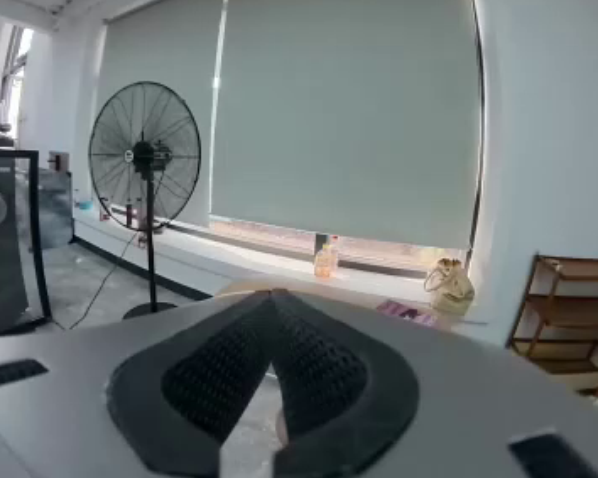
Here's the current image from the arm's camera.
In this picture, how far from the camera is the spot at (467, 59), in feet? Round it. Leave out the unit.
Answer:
4
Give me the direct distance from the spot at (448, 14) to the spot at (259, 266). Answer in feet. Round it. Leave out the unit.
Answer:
7
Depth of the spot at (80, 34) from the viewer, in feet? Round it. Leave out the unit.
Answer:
5
